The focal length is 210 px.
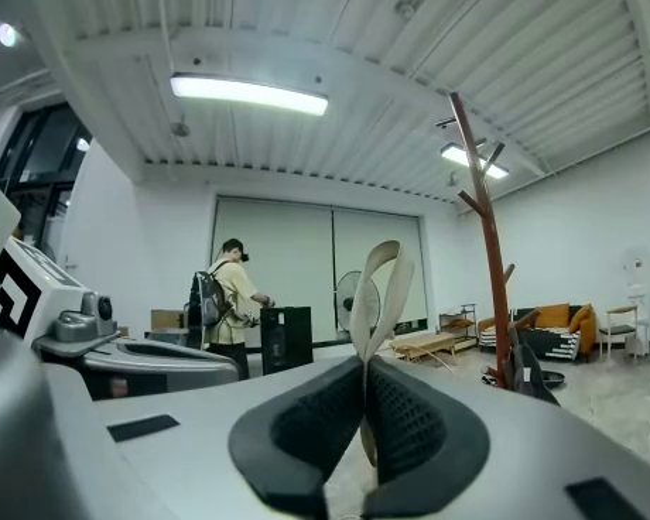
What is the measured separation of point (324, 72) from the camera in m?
1.75

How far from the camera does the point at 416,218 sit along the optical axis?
464.3 centimetres

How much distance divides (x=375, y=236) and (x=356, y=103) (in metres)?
2.65

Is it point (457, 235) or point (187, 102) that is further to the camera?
point (457, 235)

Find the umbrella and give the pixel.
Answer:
[532, 375]

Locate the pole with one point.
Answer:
[488, 242]

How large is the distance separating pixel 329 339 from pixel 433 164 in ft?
11.91

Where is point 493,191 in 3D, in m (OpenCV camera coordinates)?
(3.639, -1.520, 3.680)

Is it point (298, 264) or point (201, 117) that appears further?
point (298, 264)

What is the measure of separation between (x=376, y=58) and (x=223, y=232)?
329.7 centimetres

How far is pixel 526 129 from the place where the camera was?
6.365ft

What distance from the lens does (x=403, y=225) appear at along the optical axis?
14.934 feet

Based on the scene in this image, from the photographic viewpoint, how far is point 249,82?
4.928 ft

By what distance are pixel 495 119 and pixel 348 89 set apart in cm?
197.7

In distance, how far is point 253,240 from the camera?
3.70m

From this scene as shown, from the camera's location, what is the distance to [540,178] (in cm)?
265.0

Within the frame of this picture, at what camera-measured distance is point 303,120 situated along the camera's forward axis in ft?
8.03

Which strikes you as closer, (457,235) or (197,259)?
(197,259)

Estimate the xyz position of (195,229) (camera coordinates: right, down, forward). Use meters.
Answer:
(-2.114, -0.476, 3.329)
